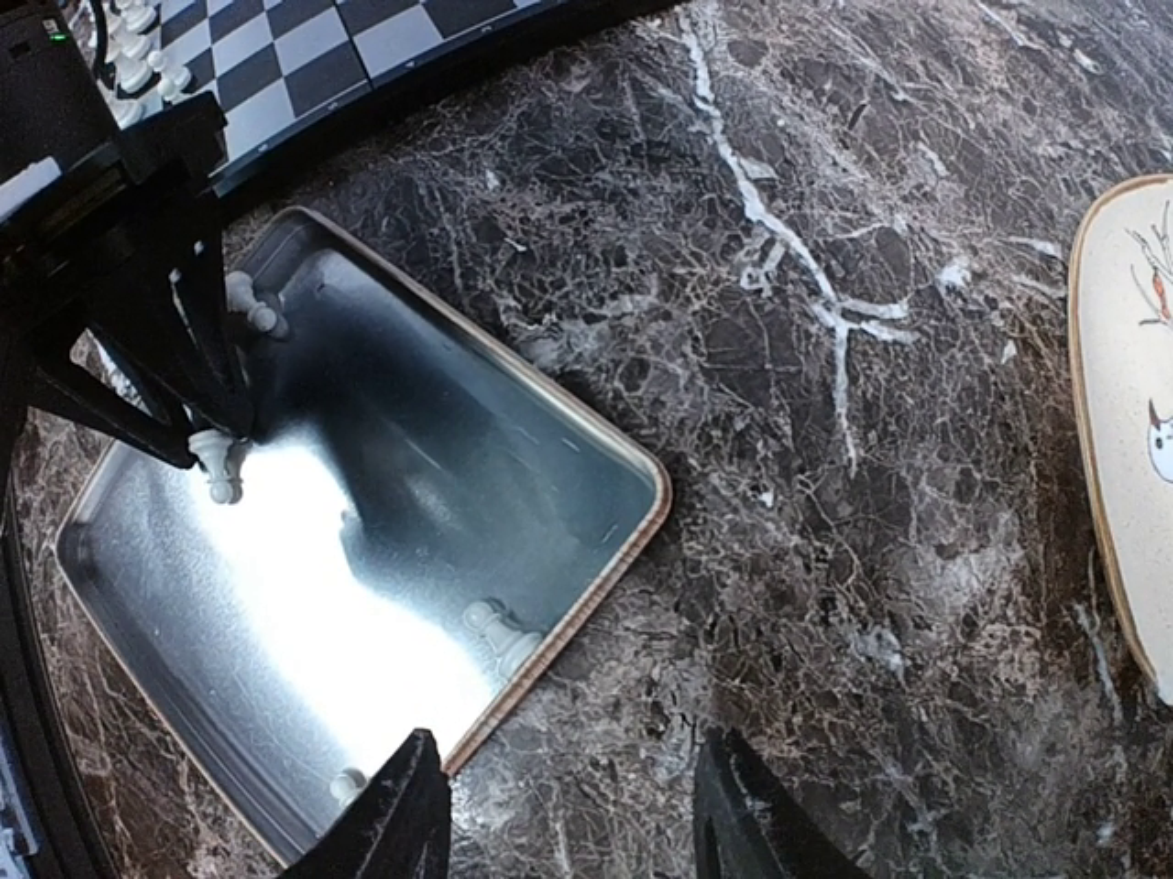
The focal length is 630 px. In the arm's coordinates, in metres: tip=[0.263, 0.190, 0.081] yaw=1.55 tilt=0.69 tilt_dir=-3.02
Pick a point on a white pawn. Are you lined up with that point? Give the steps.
White pawn: at (169, 72)
Going straight down, the gripper lands at: (603, 691)
Gap right in the picture ≈ -0.194 m
Gap up in the picture ≈ 0.251 m
Picture right, in the arm's axes = (cos(yaw), sin(yaw)) = (cos(1.55), sin(1.55)) = (0.021, 1.000)
Picture up, in the arm's axes = (-sin(yaw), cos(yaw)) = (-1.000, 0.021)
Move = gap right · picture right + gap up · picture up = -0.194 · (0.021, 1.000) + 0.251 · (-1.000, 0.021) = (-0.255, -0.189) m
Target = tip + move = (0.263, 0.190) + (-0.255, -0.189) = (0.008, 0.001) m
Distance to move = √((-0.255)² + (-0.189)²) = 0.317 m
Lined up (within 0.02 m)? 0.317 ≥ 0.02, so no
